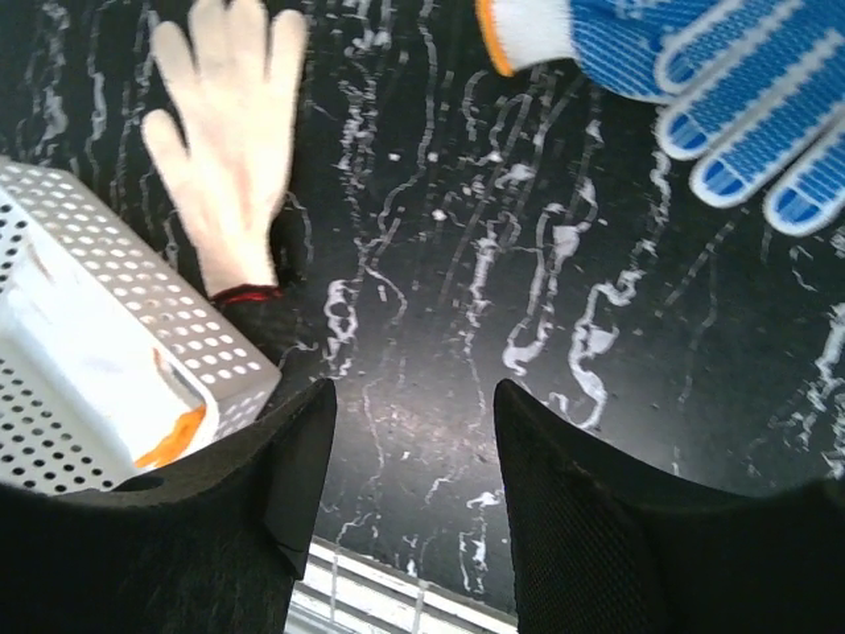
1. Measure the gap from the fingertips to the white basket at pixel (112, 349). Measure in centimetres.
37.2cm.
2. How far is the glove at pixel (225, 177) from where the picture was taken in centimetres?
37.4cm.
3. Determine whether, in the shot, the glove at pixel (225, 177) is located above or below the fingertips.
Above.
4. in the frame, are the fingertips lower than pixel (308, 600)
No.
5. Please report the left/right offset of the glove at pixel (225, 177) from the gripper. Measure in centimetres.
14.2cm to the left.
